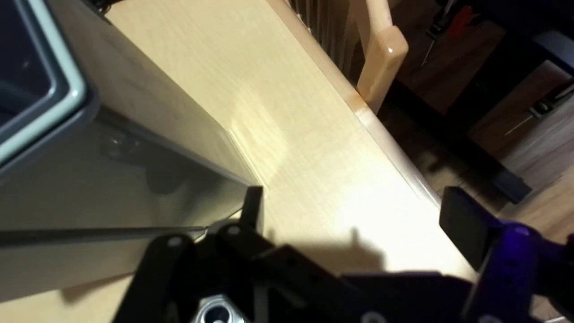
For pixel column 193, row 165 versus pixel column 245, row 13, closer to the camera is pixel column 193, row 165.
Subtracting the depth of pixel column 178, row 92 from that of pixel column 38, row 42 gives -188 mm.
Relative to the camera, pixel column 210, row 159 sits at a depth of 274 mm.
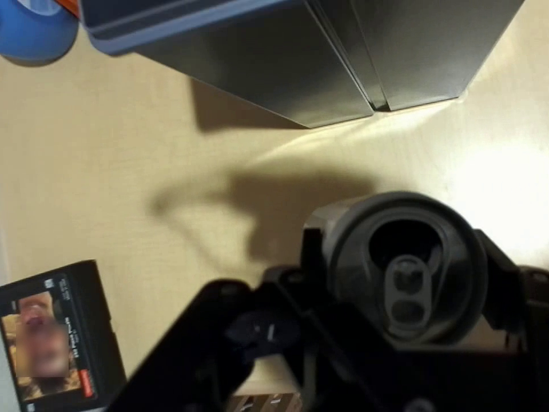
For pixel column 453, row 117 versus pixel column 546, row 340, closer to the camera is pixel column 546, row 340.
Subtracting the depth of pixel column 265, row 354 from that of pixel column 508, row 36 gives 333 mm.
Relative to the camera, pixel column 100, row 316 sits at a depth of 608 mm.
